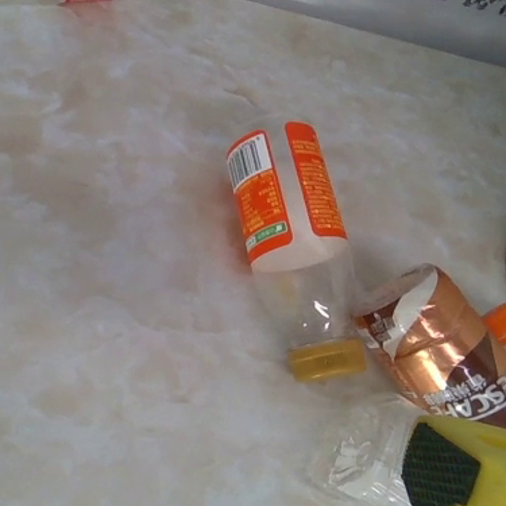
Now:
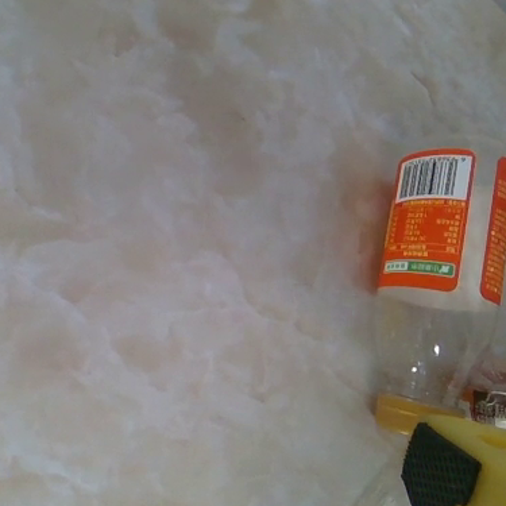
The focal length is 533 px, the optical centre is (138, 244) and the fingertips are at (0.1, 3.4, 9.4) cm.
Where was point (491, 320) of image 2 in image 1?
[348, 252]
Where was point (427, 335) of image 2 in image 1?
[302, 289]
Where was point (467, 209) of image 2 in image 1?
[276, 174]
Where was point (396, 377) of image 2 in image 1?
[294, 333]
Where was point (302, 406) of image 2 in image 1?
[226, 393]
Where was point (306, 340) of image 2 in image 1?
[208, 335]
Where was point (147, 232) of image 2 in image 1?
[32, 303]
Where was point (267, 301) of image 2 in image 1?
[159, 317]
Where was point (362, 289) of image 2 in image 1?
[244, 273]
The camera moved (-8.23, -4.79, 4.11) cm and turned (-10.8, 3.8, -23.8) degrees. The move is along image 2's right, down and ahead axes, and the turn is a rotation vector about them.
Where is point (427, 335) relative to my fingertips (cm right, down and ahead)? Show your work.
Match in image 1: (302, 289)
Lens distortion: small
Without the rotation = (302, 289) rotated by (10.8, -3.8, 23.8) degrees = (253, 245)
Parallax in x = 253 − 427 = -174 px
Pixels from centre = 253 − 138 = 115 px
Depth = (focal length × move right − pixels from centre × move ahead) / parallax = (533 × (-8.23) − 115 × 4.11) / (-174) = (-4386.59 − 472.65) / (-174) = -4859.24 / (-174) = 27.9 cm
Right of the camera ≈ 15.3 cm
Down from the camera ≈ 4.8 cm
From the fingertips = (right, down, depth) − fingertips = (15.3, 4.8, 27.9) − (0.1, 3.4, 9.4) = (15.2, 1.4, 18.5) cm
Would the fingertips close on that exact spot? no
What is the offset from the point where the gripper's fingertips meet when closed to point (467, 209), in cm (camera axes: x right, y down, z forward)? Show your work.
Match in image 1: (276, 174)
Lens distortion: small
Without the rotation = (276, 174) rotated by (10.8, -3.8, 23.8) degrees = (281, 130)
Parallax in x = 281 − 467 = -186 px
Pixels from centre = 281 − 138 = 143 px
Depth = (focal length × move right − pixels from centre × move ahead) / parallax = (533 × (-8.23) − 143 × 4.11) / (-186) = (-4386.59 − 587.73) / (-186) = -4974.32 / (-186) = 26.7 cm
Right of the camera ≈ 16.7 cm
Down from the camera ≈ -1.8 cm
From the fingertips = (right, down, depth) − fingertips = (16.7, -1.8, 26.7) − (0.1, 3.4, 9.4) = (16.6, -5.2, 17.3) cm
Would the fingertips close on that exact spot? no
